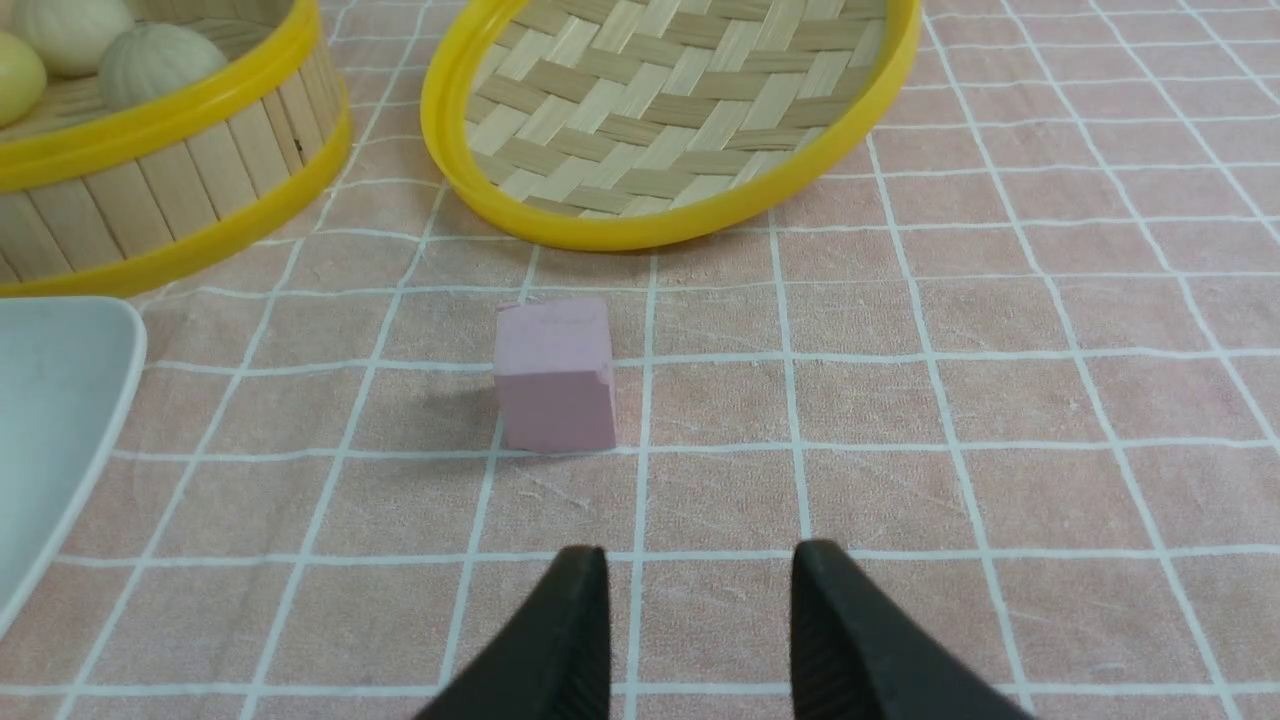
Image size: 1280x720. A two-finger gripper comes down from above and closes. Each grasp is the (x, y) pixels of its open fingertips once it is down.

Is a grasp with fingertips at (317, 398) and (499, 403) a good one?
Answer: No

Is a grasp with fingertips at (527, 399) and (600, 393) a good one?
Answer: No

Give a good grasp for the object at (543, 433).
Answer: [[476, 401], [650, 391]]

